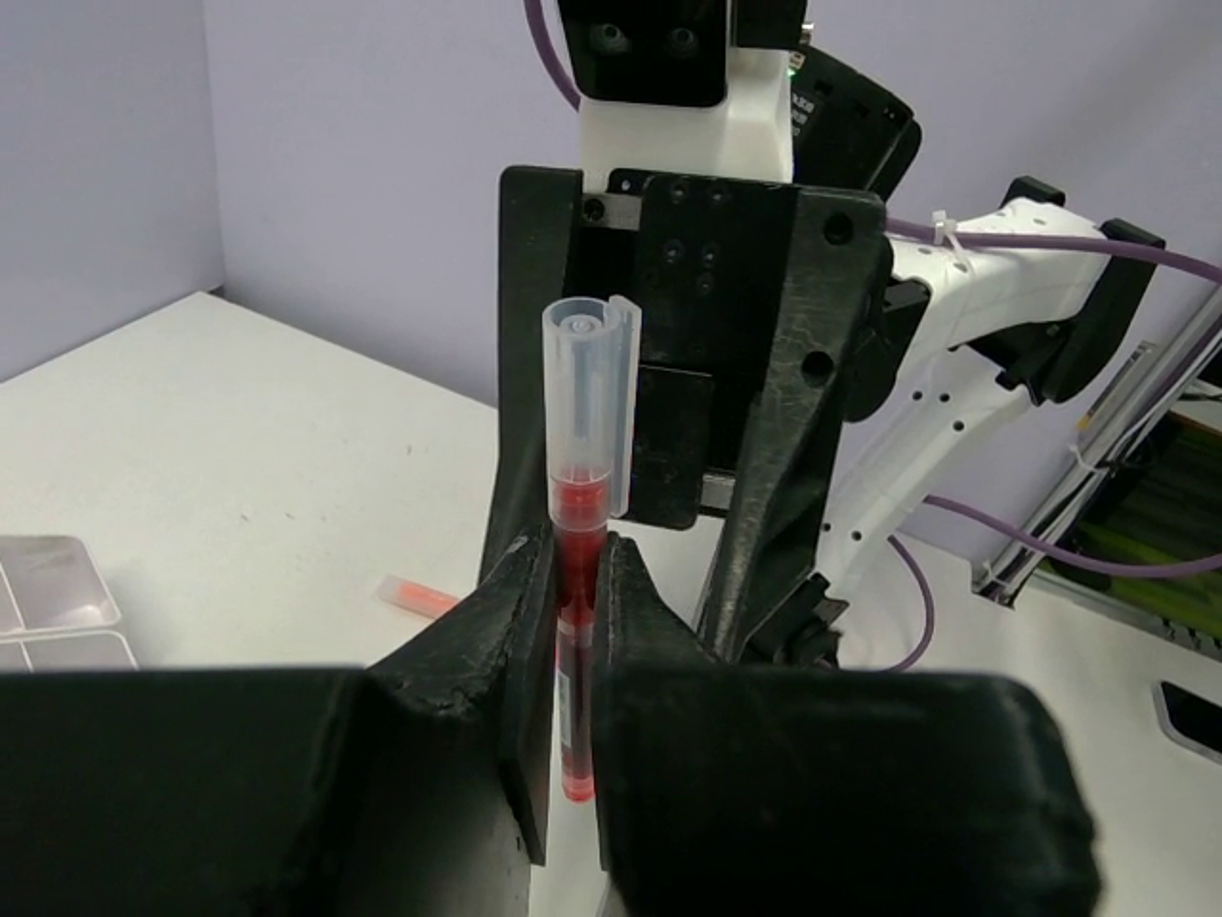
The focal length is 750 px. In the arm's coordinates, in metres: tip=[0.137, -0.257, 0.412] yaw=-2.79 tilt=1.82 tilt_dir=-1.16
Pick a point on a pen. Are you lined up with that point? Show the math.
Pen: pixel (592, 335)
Spot straight below the gripper: below the image
Gap right in the image ≈ -0.009 m
Gap up in the image ≈ -0.012 m, after correcting for the viewing angle (in raw pixels, the point is above the landing spot)
Image right, in the arm's axes = (cos(yaw), sin(yaw)) = (cos(-2.79), sin(-2.79)) = (-0.939, -0.344)
Image up, in the arm's axes = (-sin(yaw), cos(yaw)) = (0.344, -0.939)
Move = gap right × image right + gap up × image up = -0.009 × (-0.939, -0.344) + (-0.012) × (0.344, -0.939) = (0.004, 0.014) m
New position = tip + move = (0.137, -0.257) + (0.004, 0.014) = (0.141, -0.243) m
Length of the move = √(0.004² + 0.014²) = 0.015 m
Lined up (within 0.02 m)? 0.015 < 0.02, so yes
